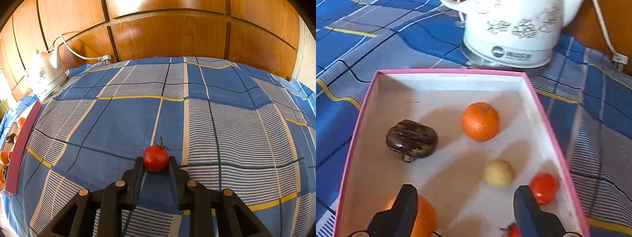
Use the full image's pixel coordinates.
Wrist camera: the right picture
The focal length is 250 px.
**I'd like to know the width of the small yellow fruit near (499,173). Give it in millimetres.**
The small yellow fruit near (499,173): about 26 mm.

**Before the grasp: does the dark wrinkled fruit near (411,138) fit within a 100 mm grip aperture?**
Yes

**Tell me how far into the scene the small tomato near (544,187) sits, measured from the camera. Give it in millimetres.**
About 198 mm.

